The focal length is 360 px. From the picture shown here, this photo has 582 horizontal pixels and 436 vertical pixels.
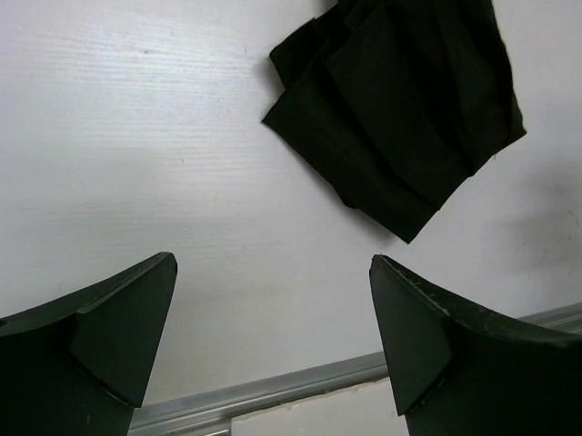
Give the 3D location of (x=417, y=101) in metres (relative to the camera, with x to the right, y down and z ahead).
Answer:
(0.125, -0.112, 0.331)

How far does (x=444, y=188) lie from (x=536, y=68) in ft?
0.775

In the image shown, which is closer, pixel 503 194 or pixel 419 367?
pixel 419 367

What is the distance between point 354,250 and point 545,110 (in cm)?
32.6

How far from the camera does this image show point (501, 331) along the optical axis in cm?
6.8

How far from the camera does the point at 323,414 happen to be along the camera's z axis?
37.4 centimetres

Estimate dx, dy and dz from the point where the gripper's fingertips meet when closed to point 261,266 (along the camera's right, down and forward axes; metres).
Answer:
(-0.016, 0.025, 0.182)

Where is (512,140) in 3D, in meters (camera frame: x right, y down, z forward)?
(0.239, -0.085, 0.370)

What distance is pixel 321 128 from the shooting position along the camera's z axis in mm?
308

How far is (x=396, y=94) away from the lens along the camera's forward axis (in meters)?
0.314

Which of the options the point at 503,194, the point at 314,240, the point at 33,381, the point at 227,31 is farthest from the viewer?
the point at 503,194

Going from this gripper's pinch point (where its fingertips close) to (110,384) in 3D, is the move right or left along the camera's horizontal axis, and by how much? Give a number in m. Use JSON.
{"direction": "left", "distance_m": 0.042}

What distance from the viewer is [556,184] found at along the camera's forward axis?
482 millimetres

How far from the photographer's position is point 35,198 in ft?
0.841

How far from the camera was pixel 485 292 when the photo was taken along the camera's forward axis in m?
0.455

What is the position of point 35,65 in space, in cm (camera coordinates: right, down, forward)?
(-17.4, -10.9, 24.6)

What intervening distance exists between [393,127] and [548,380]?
0.295 metres

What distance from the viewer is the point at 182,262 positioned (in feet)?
0.996

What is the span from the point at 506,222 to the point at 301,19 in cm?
35.2

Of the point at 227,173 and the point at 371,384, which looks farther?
the point at 371,384

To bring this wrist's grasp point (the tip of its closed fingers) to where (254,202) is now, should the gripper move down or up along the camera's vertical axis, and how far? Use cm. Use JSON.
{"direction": "up", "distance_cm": 3.4}

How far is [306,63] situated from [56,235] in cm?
24.1

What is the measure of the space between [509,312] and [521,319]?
1.16 inches

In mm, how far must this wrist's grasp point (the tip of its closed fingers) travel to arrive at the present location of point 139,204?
177

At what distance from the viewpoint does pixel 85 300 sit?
0.094m

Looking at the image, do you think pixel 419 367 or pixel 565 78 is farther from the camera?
pixel 565 78

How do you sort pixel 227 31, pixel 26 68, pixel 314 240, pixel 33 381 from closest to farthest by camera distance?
pixel 33 381 < pixel 26 68 < pixel 227 31 < pixel 314 240
